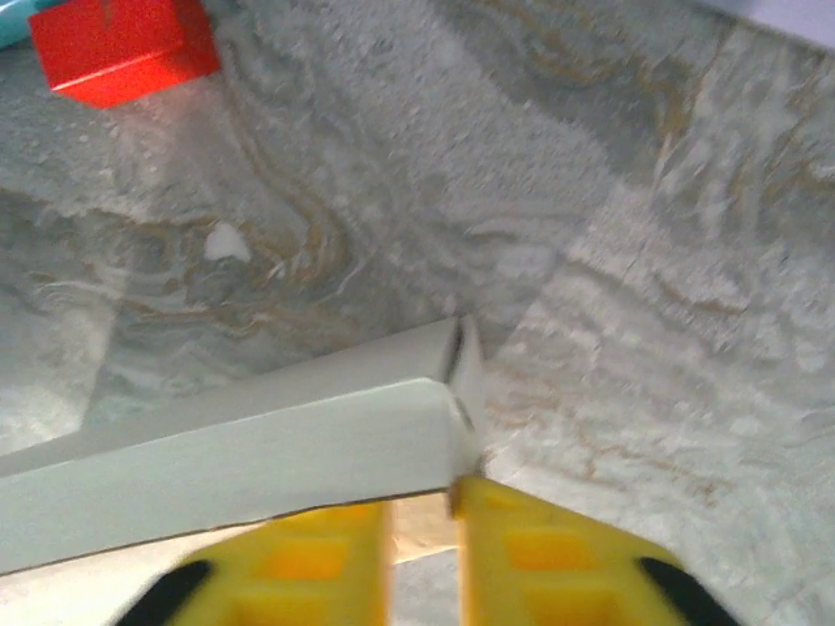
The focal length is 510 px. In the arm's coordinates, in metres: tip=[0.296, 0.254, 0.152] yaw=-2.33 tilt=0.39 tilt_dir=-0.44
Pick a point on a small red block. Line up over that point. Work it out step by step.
Small red block: pixel (124, 46)
Going straight down, the gripper lands at: (461, 369)
Error right in the picture ≈ -0.125 m
Error up in the picture ≈ 0.133 m
Picture right, in the arm's axes = (cos(yaw), sin(yaw)) = (cos(-2.33), sin(-2.33)) = (-0.688, -0.725)
Picture up, in the arm's axes = (-sin(yaw), cos(yaw)) = (0.725, -0.688)
Move = error right · picture right + error up · picture up = -0.125 · (-0.688, -0.725) + 0.133 · (0.725, -0.688) = (0.182, -0.001) m
Goal = tip + move = (0.296, 0.254) + (0.182, -0.001) = (0.478, 0.253) m
Length of the move = √(0.182² + (-0.001)²) = 0.182 m
Lined up to begin with (within 0.02 m)? 0.182 ≥ 0.02, so no
